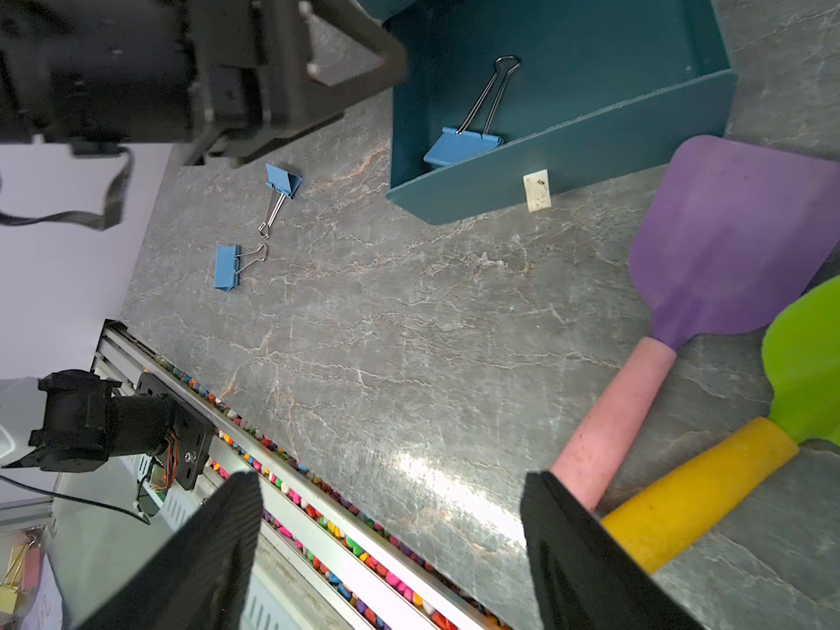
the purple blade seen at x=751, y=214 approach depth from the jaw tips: 11.9 centimeters
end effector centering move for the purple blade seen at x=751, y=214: right: 17.6 centimeters, then up: 3.0 centimeters
